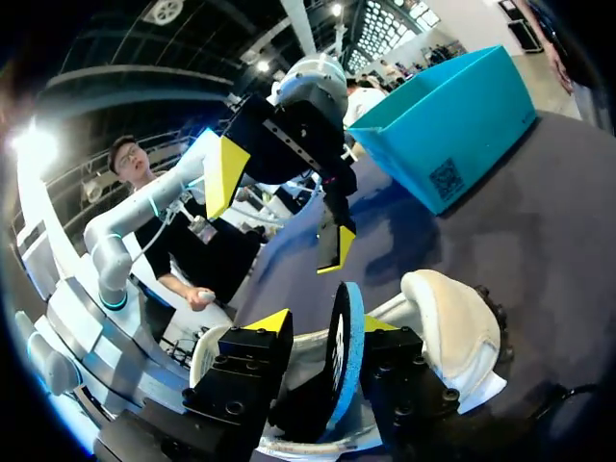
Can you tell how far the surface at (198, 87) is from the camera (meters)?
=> ~3.80 meters
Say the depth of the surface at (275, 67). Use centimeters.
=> ~497 centimeters
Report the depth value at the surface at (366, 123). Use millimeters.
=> ~494 millimeters
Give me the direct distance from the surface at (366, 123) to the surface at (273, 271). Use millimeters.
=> ~530 millimeters
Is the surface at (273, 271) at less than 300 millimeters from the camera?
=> Nope
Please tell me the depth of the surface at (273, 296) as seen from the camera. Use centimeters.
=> ~50 centimeters
